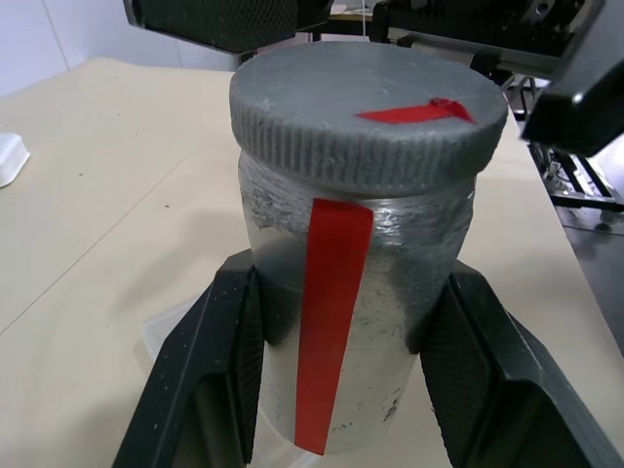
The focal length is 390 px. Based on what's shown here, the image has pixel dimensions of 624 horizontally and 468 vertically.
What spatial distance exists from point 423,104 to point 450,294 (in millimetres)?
35

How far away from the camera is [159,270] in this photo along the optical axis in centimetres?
32.4

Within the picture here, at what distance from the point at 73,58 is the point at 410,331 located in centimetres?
87.6

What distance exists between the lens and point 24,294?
0.305m

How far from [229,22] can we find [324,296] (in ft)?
0.194

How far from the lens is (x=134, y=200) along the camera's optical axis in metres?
0.411

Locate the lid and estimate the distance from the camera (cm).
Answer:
(368,111), 5.7 cm

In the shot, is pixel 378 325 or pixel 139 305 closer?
pixel 378 325

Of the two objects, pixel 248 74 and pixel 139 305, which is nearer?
pixel 248 74

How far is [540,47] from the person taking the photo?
9.3cm

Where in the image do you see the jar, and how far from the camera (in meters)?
(356, 293), 0.065 meters

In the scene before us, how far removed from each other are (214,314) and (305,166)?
1.21 inches

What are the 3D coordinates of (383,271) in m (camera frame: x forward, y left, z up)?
(0.063, -0.012, -0.006)

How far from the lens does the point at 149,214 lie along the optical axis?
390mm

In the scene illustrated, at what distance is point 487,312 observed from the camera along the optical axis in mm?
68

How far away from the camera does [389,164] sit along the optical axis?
5.3cm

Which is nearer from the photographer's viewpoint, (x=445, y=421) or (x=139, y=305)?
(x=445, y=421)

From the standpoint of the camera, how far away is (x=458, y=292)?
0.072 metres

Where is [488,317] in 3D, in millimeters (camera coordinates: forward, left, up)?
(66, -31, -14)
